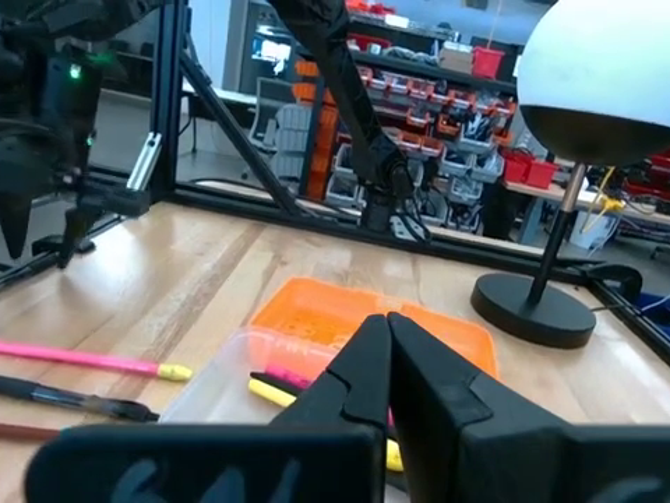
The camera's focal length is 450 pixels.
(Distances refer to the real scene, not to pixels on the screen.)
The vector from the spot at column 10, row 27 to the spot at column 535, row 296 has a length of 61.9 centimeters.
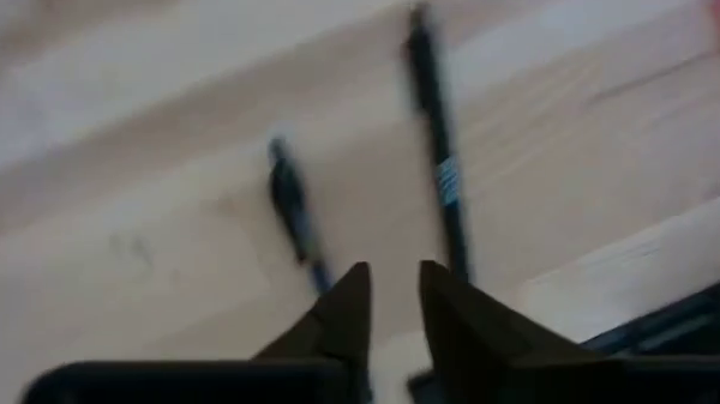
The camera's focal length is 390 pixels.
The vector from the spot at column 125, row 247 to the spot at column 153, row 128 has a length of 5.4 centimeters.
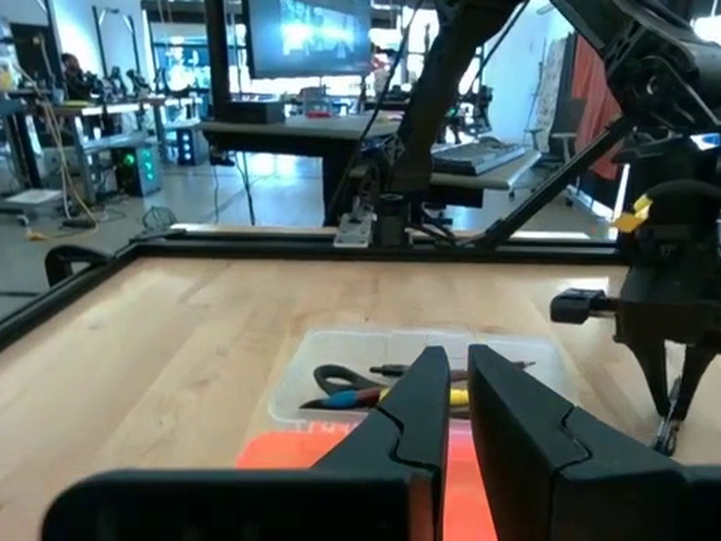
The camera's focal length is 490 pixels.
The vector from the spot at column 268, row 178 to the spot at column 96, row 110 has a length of 128.5 centimeters.
